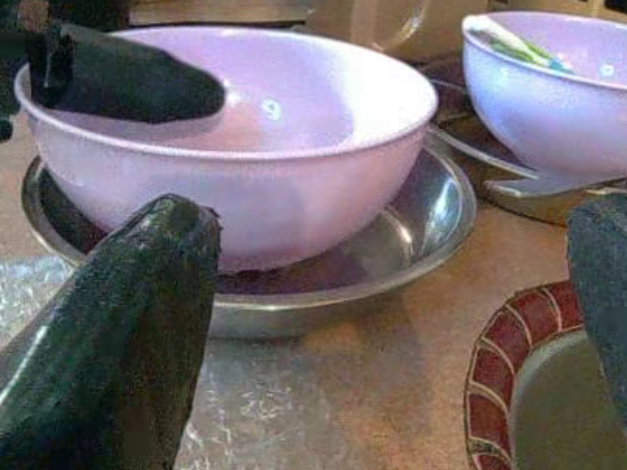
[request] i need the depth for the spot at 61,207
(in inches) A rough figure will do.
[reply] ~8 in
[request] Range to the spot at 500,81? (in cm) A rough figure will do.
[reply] ~28 cm
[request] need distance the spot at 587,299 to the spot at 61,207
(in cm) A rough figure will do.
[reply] ~17 cm
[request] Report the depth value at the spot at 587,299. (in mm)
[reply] ~94 mm
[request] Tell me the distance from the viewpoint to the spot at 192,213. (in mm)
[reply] ~95 mm
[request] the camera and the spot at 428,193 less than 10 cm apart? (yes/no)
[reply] No
